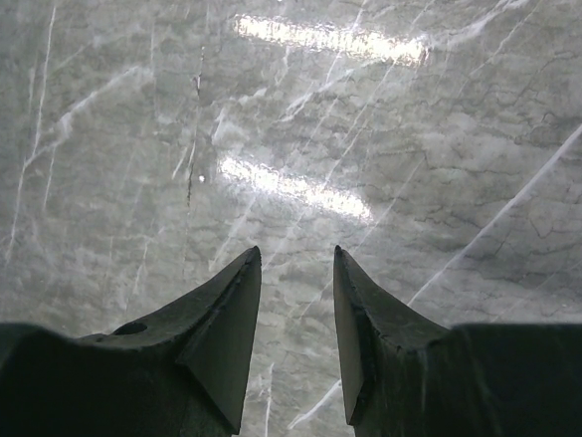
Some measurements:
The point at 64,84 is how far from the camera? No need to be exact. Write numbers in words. twenty-seven centimetres
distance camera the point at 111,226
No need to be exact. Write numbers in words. twenty-nine centimetres
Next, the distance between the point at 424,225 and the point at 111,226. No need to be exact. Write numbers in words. twenty-two centimetres
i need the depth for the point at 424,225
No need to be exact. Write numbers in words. nineteen centimetres
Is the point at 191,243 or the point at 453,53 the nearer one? the point at 453,53
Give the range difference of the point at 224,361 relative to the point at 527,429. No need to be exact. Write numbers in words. seven centimetres
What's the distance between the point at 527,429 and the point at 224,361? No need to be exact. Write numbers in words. eight centimetres
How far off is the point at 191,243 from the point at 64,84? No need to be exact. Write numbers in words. fourteen centimetres
